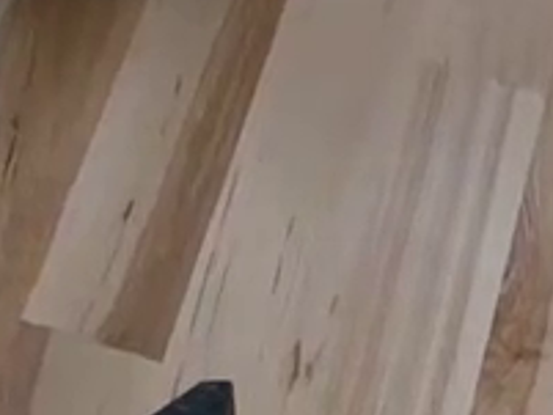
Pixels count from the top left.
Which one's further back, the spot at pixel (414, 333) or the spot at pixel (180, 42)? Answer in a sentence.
It's the spot at pixel (180, 42).
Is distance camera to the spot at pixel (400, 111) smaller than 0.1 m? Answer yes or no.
No
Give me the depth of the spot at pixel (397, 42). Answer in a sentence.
It's roughly 0.285 m from the lens.
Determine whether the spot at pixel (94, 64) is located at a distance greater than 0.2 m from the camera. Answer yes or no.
Yes
